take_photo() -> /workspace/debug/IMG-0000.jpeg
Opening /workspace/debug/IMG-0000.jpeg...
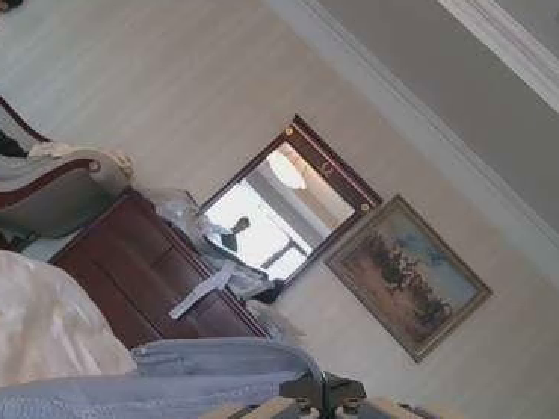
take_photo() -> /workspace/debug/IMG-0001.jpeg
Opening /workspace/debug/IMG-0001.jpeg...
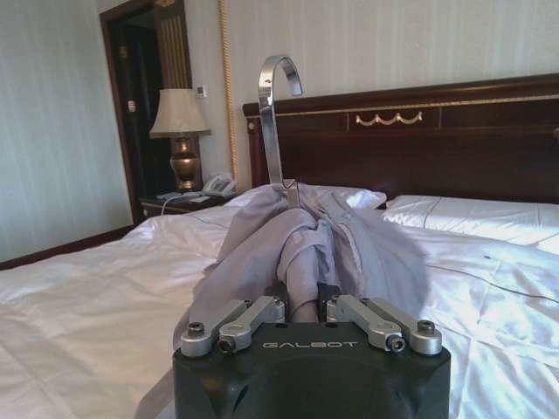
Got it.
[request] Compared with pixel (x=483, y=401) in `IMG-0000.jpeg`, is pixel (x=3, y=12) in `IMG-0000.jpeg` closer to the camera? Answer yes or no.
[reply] no
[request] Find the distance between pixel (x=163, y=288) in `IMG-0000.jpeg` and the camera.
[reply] 3.04 m
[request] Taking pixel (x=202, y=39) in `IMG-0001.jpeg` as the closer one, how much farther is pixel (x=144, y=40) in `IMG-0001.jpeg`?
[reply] 0.84 m
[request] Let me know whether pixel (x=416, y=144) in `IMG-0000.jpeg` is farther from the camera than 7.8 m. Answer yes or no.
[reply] no
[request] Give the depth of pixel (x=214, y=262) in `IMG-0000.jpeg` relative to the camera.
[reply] 3.10 m
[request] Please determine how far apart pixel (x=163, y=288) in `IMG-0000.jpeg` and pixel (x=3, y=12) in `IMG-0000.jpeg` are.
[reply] 2.24 m
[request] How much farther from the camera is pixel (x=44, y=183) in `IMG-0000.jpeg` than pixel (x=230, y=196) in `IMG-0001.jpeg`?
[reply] 0.58 m
